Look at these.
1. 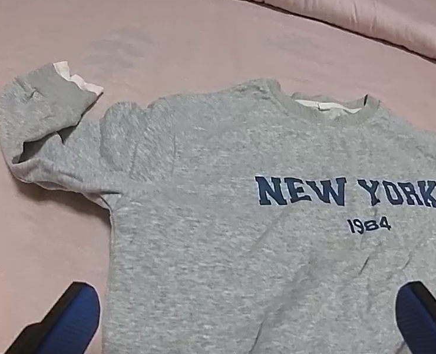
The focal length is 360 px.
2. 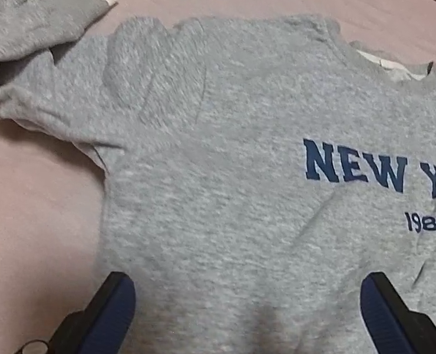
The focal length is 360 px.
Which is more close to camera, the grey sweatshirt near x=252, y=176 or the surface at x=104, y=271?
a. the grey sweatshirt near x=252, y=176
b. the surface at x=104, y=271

b.

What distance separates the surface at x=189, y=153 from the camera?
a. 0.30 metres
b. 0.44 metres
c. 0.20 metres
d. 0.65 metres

c.

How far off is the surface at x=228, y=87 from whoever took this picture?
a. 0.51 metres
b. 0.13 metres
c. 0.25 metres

c.

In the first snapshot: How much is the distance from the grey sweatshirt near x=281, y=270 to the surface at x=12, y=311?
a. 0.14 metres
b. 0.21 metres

b.

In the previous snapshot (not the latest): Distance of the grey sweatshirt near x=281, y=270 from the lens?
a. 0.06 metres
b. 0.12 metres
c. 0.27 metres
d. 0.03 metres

c.

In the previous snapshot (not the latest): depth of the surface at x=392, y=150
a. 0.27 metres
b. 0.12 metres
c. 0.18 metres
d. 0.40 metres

d.

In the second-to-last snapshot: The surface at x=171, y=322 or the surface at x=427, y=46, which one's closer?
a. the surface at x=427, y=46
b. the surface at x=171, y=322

b.

